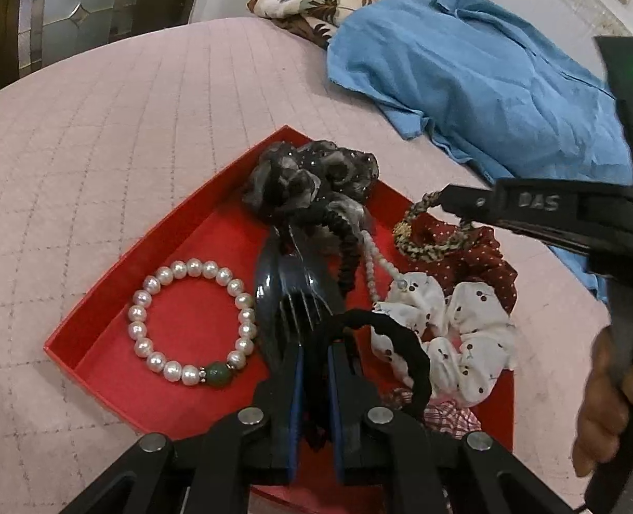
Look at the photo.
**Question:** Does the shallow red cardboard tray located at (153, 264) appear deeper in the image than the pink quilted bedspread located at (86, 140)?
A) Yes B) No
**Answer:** B) No

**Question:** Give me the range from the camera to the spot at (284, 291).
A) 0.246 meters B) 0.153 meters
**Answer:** B) 0.153 meters

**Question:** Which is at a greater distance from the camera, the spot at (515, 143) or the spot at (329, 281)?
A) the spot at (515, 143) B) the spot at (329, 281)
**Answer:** A) the spot at (515, 143)

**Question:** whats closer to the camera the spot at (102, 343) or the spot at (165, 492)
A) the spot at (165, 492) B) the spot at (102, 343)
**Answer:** A) the spot at (165, 492)

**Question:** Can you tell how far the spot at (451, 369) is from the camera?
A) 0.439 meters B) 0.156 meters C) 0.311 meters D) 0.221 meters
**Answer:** B) 0.156 meters

